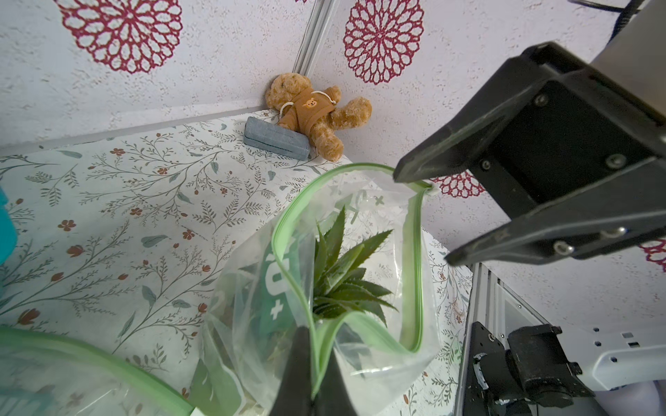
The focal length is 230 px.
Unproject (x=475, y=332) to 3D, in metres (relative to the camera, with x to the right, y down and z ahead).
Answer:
(0.320, 0.240, 0.469)

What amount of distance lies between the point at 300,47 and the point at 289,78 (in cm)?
12.1

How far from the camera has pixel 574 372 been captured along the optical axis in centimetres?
31.8

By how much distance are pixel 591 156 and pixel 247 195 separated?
432 mm

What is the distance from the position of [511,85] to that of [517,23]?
0.526 meters

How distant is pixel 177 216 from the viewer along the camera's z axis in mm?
369

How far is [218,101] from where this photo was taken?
590 mm

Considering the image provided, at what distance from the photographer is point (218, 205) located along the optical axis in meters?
0.411

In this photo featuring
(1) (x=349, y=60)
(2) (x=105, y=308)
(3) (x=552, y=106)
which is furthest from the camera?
(1) (x=349, y=60)

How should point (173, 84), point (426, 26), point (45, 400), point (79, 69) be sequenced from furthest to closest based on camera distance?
point (426, 26) > point (173, 84) > point (79, 69) > point (45, 400)

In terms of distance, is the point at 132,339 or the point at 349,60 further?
the point at 349,60

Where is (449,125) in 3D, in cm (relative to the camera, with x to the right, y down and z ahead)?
(7.0, -4.0, 12.3)

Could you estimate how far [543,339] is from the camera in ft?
1.189

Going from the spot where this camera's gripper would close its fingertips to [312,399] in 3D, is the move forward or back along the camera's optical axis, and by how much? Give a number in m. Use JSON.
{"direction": "back", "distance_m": 0.029}

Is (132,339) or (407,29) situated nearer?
(132,339)

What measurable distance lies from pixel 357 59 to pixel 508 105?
2.093ft

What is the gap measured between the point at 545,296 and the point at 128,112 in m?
1.036

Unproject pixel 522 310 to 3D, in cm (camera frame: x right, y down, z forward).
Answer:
(54.0, 25.5, 60.7)

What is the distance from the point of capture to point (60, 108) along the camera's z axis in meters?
0.362

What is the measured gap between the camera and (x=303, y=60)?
0.715 metres

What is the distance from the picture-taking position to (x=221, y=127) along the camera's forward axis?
0.539 meters

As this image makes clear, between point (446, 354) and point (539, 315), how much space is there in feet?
1.361

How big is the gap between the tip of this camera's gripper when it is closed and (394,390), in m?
0.347

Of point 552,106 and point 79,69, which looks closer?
point 552,106

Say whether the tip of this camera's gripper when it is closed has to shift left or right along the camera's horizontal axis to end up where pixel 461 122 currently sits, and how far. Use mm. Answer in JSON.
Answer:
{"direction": "right", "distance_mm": 75}

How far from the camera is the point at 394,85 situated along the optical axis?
0.625 meters

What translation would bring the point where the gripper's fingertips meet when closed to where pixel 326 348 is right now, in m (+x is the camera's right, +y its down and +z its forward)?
(0.003, -0.005, -0.017)
